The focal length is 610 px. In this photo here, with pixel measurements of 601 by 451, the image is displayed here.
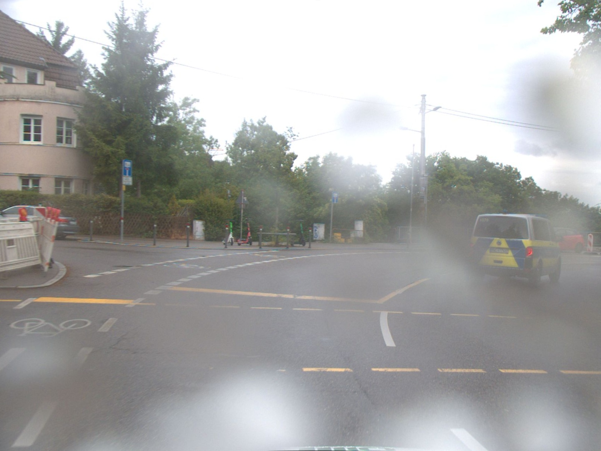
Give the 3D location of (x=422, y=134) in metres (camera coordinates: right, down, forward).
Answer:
(8.17, -5.80, 40.40)

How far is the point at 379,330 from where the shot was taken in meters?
8.80

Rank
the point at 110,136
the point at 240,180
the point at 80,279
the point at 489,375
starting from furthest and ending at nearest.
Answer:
the point at 240,180 > the point at 110,136 > the point at 80,279 > the point at 489,375

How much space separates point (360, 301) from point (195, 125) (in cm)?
4820

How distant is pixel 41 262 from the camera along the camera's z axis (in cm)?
1344

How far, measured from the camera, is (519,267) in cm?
1604

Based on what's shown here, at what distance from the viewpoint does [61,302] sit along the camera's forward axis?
10.1 m

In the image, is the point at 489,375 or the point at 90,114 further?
the point at 90,114

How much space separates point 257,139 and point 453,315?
4190 centimetres

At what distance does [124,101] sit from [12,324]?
1059 inches

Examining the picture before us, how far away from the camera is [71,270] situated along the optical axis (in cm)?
1437

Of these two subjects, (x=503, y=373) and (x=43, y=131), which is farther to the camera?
(x=43, y=131)

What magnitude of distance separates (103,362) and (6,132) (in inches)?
1196

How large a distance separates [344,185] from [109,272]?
27318mm

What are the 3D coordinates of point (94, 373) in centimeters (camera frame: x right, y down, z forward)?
(-201, 138, 599)

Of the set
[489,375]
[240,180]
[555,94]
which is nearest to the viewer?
[489,375]

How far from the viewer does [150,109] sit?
34.5 m

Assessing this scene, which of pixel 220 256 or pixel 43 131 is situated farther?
pixel 43 131

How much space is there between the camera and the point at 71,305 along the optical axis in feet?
32.2

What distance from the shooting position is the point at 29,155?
3273 cm

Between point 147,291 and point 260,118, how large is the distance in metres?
47.8

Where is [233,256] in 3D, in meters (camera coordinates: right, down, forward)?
(-2.29, 1.02, 20.99)

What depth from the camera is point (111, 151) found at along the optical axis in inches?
1236
